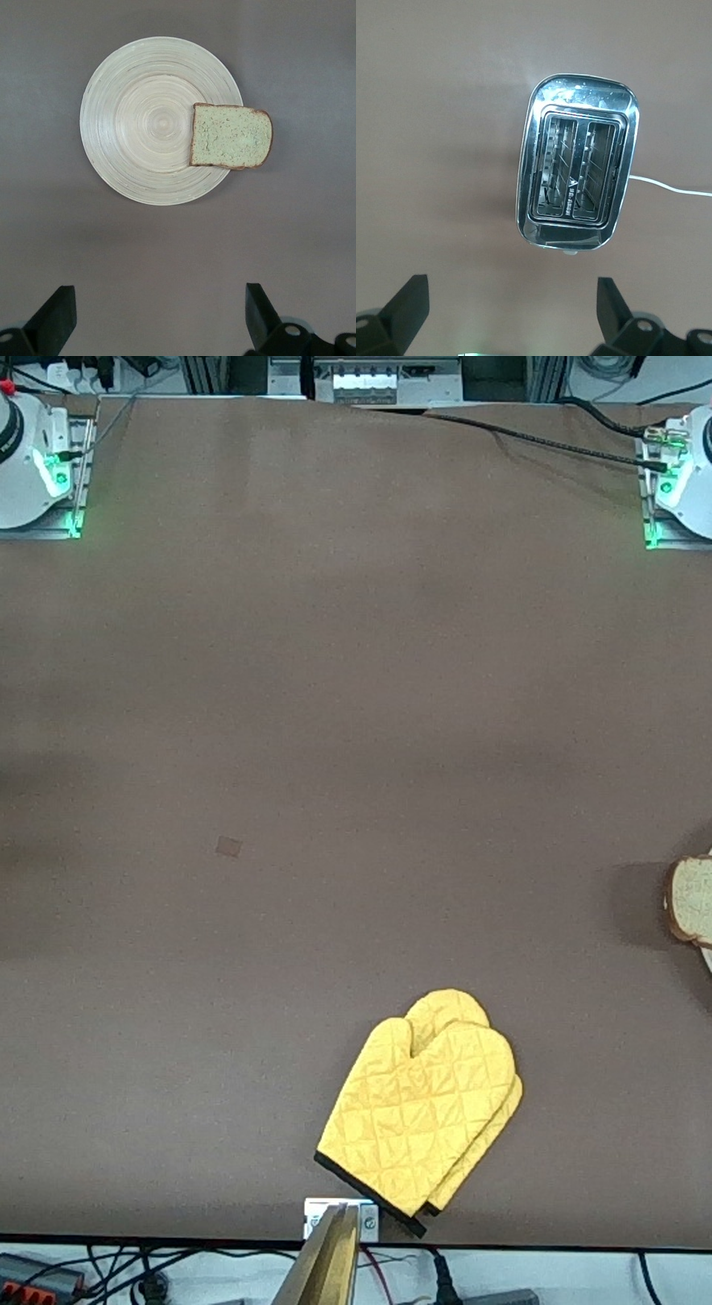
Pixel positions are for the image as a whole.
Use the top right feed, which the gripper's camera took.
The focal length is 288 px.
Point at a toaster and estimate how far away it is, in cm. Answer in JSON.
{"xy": [579, 171], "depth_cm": 40.4}
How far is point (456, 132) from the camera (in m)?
0.56
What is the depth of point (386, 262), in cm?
62.5
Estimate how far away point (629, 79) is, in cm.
54.5
